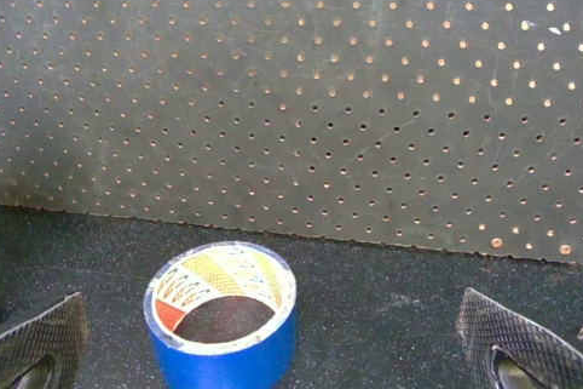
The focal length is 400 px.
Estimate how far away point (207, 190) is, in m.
0.357
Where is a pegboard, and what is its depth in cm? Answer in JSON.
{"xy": [405, 102], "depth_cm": 29.6}
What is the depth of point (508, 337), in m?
0.079
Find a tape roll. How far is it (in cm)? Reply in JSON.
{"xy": [220, 309], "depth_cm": 28.9}
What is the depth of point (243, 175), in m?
0.344
